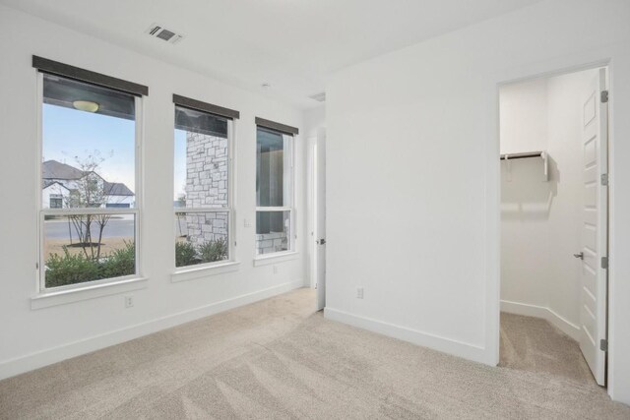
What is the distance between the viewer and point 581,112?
300 centimetres

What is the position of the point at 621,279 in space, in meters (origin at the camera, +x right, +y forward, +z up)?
(2.04, 2.16, -0.47)

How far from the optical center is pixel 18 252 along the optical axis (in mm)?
2549

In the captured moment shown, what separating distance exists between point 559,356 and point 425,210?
1.66 m

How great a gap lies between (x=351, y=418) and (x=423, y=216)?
1784 millimetres

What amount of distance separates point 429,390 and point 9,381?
311 centimetres

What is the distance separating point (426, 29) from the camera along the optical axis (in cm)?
279

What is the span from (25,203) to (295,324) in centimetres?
267

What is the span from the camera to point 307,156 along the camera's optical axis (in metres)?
5.14

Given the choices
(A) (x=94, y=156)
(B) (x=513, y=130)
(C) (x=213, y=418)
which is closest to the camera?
(C) (x=213, y=418)

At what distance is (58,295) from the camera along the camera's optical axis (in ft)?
8.94

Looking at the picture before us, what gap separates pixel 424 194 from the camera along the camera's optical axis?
9.91 ft

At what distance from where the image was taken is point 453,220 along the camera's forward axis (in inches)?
112

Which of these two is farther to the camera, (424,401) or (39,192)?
(39,192)

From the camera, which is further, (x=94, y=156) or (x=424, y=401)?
(x=94, y=156)

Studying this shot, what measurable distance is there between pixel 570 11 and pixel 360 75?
69.3 inches

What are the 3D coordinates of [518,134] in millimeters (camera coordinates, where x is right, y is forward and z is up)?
(2440, 3883, 910)

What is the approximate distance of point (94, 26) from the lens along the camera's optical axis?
2.73 metres

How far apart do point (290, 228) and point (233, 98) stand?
82.5 inches

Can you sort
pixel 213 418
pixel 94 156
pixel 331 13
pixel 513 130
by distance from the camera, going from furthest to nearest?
pixel 513 130, pixel 94 156, pixel 331 13, pixel 213 418

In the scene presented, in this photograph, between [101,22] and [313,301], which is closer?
[101,22]

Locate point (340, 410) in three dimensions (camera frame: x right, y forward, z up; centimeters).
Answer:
(16, 208, -129)

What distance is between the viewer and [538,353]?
2.83m
